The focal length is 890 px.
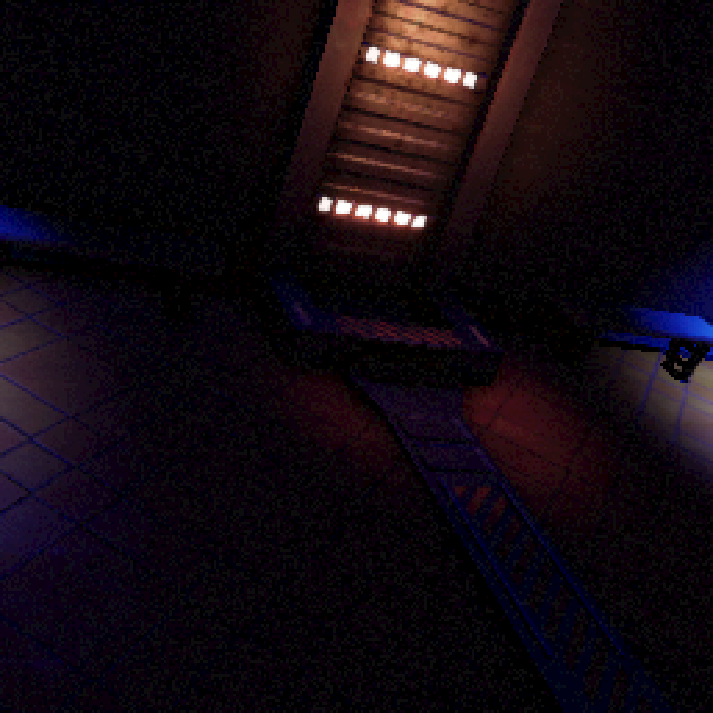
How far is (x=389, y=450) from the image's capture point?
817 centimetres

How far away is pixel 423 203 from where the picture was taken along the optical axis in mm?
10401

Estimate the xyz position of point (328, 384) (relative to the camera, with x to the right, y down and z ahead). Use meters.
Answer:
(-0.28, 0.23, 8.88)

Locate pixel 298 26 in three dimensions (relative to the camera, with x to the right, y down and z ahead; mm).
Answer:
(-616, -3501, 8991)

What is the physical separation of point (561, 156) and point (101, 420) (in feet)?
21.8

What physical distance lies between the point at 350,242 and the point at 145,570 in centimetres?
533

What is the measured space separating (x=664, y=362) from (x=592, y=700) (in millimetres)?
6953

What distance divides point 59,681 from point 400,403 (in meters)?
4.47

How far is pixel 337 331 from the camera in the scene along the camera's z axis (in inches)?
352

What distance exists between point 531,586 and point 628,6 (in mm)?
6885

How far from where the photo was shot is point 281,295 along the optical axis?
928cm

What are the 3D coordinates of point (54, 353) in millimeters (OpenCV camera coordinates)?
(-2663, -62, 7806)

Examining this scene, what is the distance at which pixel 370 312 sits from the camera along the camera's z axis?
10236 mm

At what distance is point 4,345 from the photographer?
7.67 metres

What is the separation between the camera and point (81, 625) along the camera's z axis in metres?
5.43

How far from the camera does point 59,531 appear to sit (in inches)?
237

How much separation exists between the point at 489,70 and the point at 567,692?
6.51 metres

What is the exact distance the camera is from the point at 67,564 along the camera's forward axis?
5.79m
